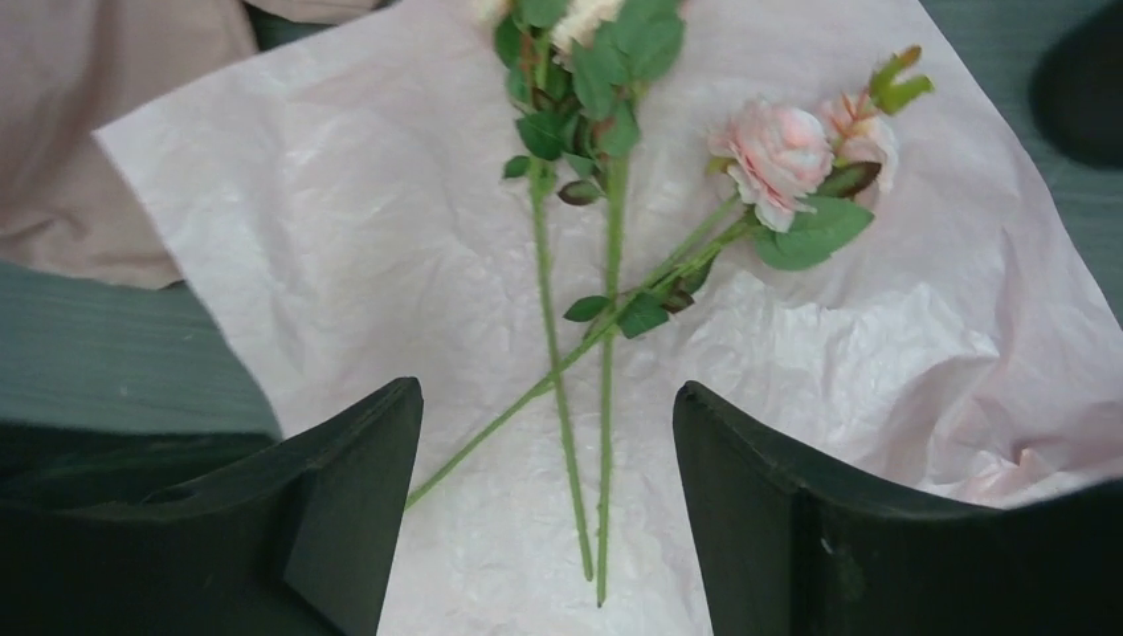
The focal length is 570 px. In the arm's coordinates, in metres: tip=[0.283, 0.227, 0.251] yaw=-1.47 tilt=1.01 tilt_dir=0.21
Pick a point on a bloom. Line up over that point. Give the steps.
Bloom: pixel (774, 145)
Where the gripper would land: (607, 396)
Gap right in the picture ≈ 0.095 m
Gap up in the picture ≈ 0.130 m
Picture right, in the arm's axes = (cos(yaw), sin(yaw)) = (cos(-1.47), sin(-1.47)) = (0.101, -0.995)
Picture up, in the arm's axes = (-sin(yaw), cos(yaw)) = (0.995, 0.101)
Move = gap right * picture right + gap up * picture up = 0.095 * (0.101, -0.995) + 0.130 * (0.995, 0.101) = (0.139, -0.081) m
New position = tip + move = (0.283, 0.227) + (0.139, -0.081) = (0.422, 0.146) m
Distance to move = sqrt(0.139^2 + (-0.081)^2) = 0.161 m
Lined up before the move (within 0.02 m)? 0.161 >= 0.02, so no
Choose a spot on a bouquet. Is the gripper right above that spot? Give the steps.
Bouquet: pixel (801, 164)
Where the gripper would land: (607, 396)
Gap right in the picture ≈ 0.109 m
Gap up in the picture ≈ 0.120 m
Picture right, in the arm's axes = (cos(yaw), sin(yaw)) = (cos(-1.47), sin(-1.47)) = (0.101, -0.995)
Picture up, in the arm's axes = (-sin(yaw), cos(yaw)) = (0.995, 0.101)
Move = gap right * picture right + gap up * picture up = 0.109 * (0.101, -0.995) + 0.120 * (0.995, 0.101) = (0.130, -0.096) m
New position = tip + move = (0.283, 0.227) + (0.130, -0.096) = (0.413, 0.131) m
Distance to move = sqrt(0.130^2 + (-0.096)^2) = 0.162 m
Lined up (within 0.02 m)? 0.162 >= 0.02, so no
